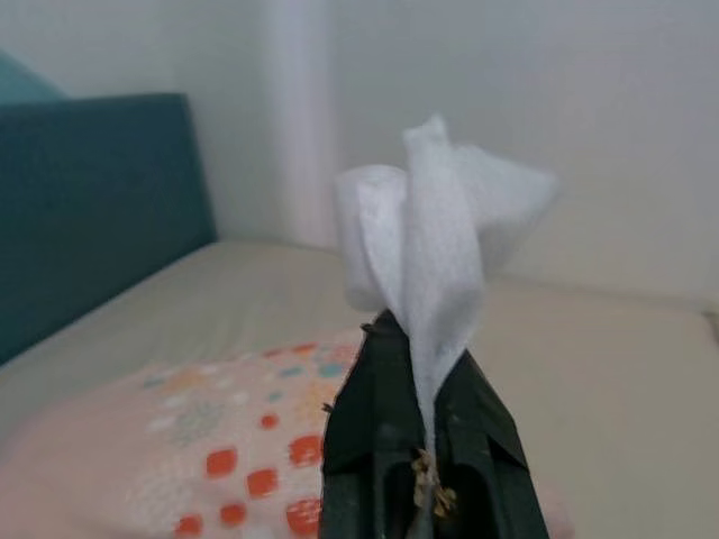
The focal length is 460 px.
From the viewpoint of this photo, the surface at column 248, row 393 is 48.7 centimeters away.
Going straight from the surface at column 417, row 524 to the crumpled white tissue at column 433, row 240 covers 4.4 centimeters.
The depth of the crumpled white tissue at column 433, row 240 is 7.9 centimeters.
In the real scene, the surface at column 157, row 399 and the surface at column 487, row 32 are separated by 79.8 centimeters, point to point.
Seen from the camera, the surface at column 197, row 439 lies at a depth of 43.4 centimeters.
The distance between the camera and the surface at column 417, row 524 comes out to 6.4 centimeters.
